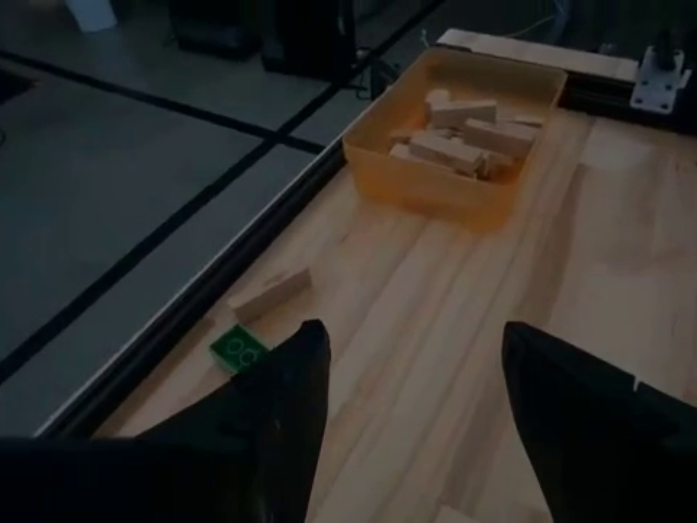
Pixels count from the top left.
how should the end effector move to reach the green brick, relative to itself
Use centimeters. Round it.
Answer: 12 cm to the left, 13 cm down and 23 cm forward.
